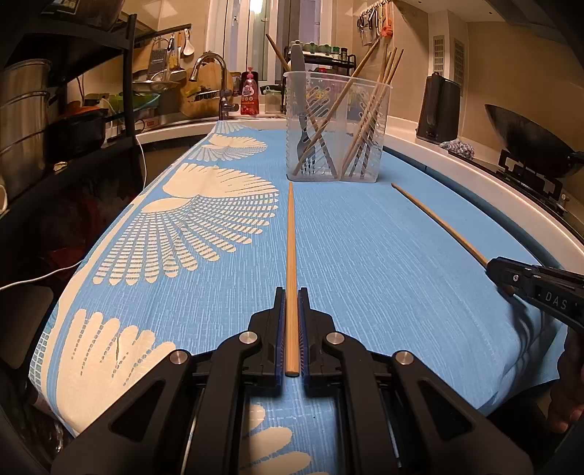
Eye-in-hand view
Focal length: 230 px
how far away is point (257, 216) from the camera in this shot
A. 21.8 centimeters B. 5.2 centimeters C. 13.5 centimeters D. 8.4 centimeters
A
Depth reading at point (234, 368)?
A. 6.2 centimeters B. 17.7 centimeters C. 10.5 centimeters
A
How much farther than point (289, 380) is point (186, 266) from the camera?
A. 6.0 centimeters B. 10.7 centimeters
A
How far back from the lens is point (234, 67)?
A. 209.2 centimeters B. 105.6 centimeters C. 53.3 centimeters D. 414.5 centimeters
B
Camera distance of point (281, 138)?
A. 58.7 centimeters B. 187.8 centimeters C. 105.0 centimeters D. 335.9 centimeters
A
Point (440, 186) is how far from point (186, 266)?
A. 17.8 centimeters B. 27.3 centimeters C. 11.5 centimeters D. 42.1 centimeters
D
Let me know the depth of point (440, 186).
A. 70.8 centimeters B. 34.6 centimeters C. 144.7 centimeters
B
